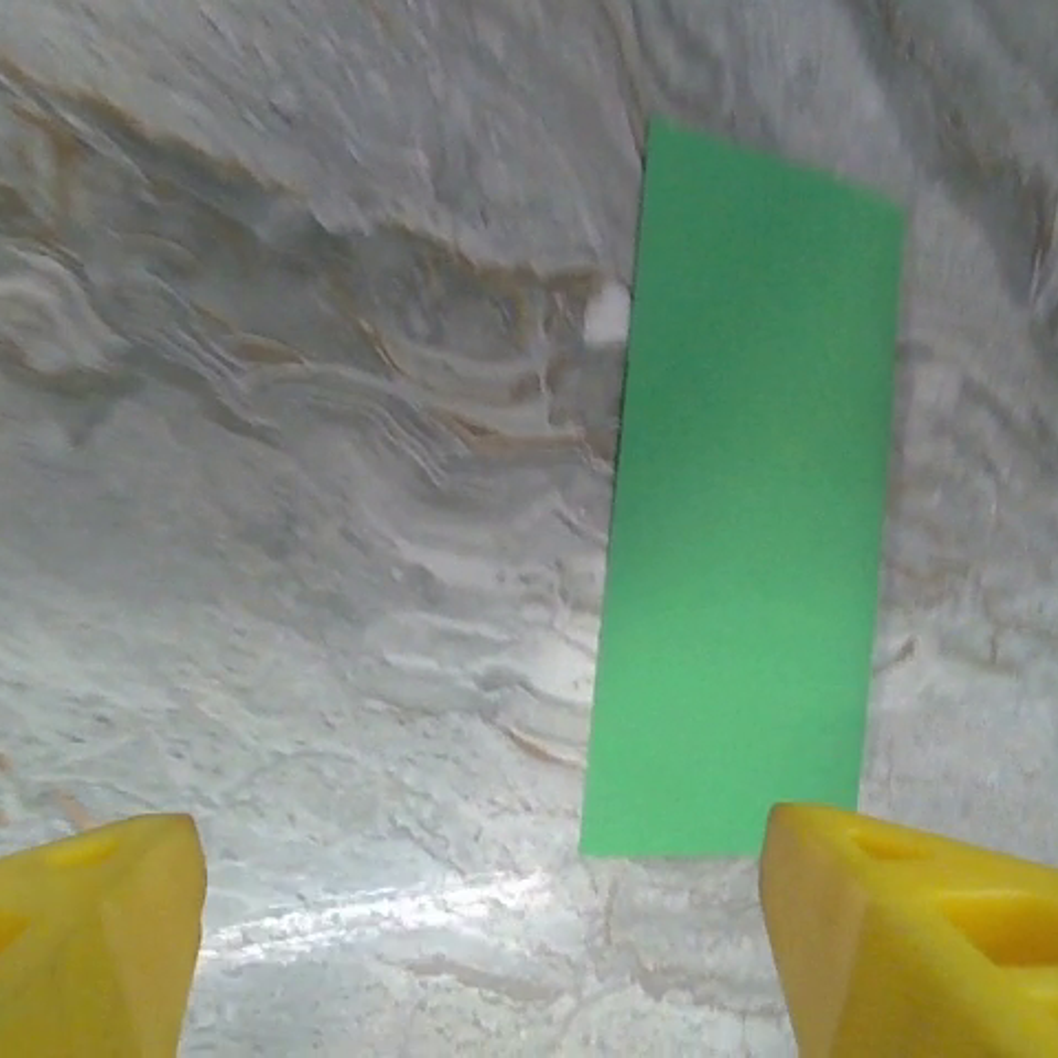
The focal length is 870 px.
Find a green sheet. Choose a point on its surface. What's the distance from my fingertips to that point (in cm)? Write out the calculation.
Where the fingertips would meet: at (477, 855), depth ≈ 9.3 cm
Green sheet: at (759, 369), depth ≈ 25.1 cm
Forward = object depth - fingertip depth = 25.1 - 9.3 = 15.8 cm
Right of the fingertips ≈ 8.4 cm
Down from the fingertips ≈ -8.2 cm
Distance = sqrt(forward^2 + right^2 + down^2) = sqrt(15.8^2 + 8.4^2 + (-8.2)^2) = 19.7 cm
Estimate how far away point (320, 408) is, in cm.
19.2
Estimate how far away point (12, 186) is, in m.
0.164
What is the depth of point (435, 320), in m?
0.204
